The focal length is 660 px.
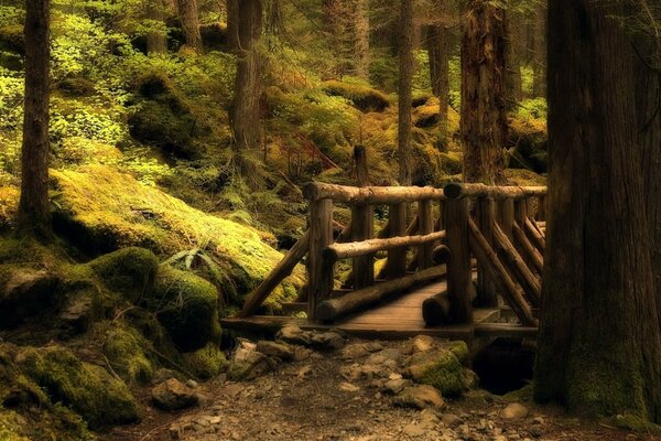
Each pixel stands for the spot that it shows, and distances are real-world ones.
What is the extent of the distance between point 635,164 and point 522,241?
3.92 m

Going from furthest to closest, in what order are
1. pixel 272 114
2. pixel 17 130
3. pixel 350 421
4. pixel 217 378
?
pixel 272 114 > pixel 17 130 > pixel 217 378 > pixel 350 421

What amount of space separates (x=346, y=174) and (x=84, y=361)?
1221 cm

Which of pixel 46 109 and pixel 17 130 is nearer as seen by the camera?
pixel 46 109

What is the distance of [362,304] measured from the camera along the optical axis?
8.12 m

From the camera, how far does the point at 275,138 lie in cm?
1802

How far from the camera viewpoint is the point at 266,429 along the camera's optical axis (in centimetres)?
518

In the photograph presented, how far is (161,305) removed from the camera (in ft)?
24.2

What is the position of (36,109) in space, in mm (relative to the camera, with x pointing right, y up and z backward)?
(-2994, 1129, -6777)

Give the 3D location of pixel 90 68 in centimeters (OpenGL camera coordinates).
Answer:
(-531, 336, -1472)

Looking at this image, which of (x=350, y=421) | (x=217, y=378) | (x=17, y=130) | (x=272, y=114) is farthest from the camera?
(x=272, y=114)

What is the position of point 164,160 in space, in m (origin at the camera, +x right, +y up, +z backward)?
(-3.57, 1.29, -14.30)

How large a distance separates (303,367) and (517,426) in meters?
2.02

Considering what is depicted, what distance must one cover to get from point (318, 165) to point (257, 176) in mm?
3601

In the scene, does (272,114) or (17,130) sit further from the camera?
(272,114)

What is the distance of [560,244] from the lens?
5.74 metres

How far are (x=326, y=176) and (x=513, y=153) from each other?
7881 mm

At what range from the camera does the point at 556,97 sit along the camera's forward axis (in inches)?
226

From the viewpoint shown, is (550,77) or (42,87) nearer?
(550,77)

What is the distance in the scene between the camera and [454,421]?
5281mm

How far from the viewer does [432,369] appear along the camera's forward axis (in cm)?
589

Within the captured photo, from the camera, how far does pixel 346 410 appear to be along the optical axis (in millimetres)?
5500

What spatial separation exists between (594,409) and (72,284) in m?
4.88
